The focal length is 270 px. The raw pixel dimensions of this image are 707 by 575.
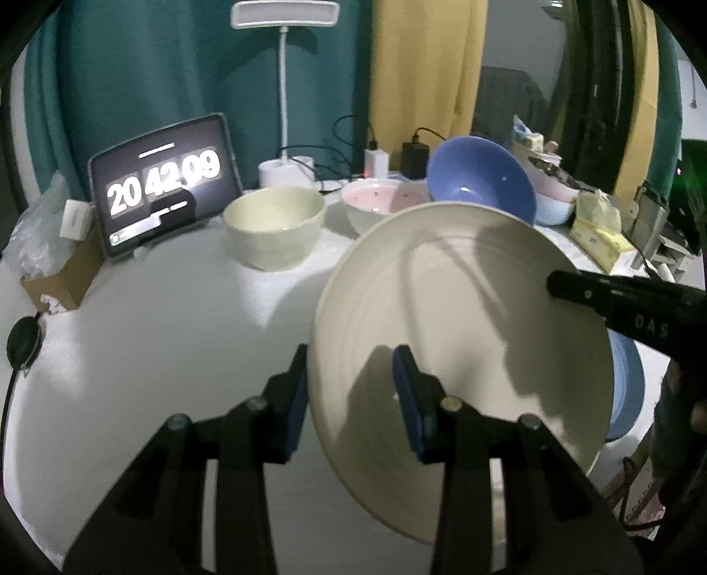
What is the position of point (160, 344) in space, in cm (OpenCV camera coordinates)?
(-19.0, 5.8, 21.6)

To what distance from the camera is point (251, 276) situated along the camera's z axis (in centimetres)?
29.8

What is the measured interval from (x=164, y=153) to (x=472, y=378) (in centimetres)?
48.0

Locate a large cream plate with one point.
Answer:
(464, 319)

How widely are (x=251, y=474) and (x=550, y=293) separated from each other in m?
0.197

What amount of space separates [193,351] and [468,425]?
236mm

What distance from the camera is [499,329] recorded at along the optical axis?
0.148 meters

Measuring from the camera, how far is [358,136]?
0.488m

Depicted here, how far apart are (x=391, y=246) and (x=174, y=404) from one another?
209 mm

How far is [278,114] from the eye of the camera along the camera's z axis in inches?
14.88

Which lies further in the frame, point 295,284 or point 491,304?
point 295,284

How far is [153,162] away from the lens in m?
0.308

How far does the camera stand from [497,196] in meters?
0.370

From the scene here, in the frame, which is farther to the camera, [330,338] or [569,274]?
[569,274]

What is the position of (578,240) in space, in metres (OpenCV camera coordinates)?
(0.417, -0.083, 0.366)

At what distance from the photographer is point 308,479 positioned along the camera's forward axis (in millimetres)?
145

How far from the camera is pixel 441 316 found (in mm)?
148

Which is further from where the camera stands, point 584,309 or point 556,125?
point 556,125

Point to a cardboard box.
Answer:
(58, 279)
